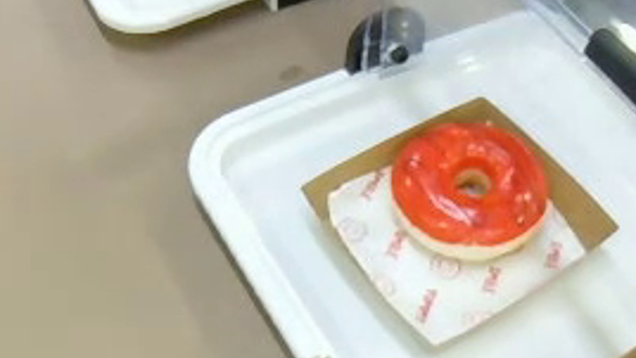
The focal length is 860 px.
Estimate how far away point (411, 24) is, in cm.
52.3
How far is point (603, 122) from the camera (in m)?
0.571
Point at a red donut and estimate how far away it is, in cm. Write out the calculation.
Location: (471, 183)
Endpoints: (392, 192), (547, 192)
Size in pixels = 547 − 392 = 155 px
Actual size ≈ 9.1 cm
Depth = focal length × actual size ÷ size in pixels = 860 × 9.1 ÷ 155 = 50.5 cm
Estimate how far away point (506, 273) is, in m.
0.492
